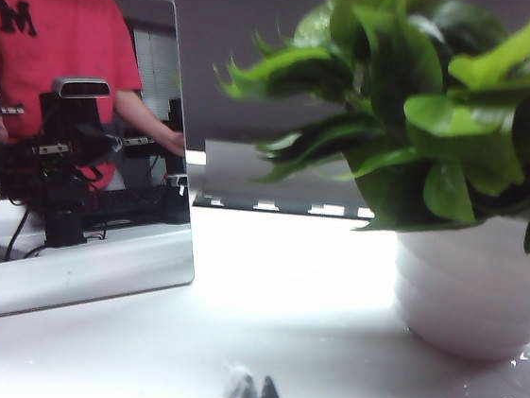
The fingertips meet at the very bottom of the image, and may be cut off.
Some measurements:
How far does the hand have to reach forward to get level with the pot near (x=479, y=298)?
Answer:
Approximately 0.167 m.
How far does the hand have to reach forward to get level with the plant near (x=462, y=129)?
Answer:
Approximately 0.097 m.
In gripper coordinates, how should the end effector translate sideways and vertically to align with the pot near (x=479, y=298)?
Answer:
Right 0.131 m, then down 0.108 m.
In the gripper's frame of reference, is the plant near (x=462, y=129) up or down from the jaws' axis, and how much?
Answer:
Up 0.030 m.
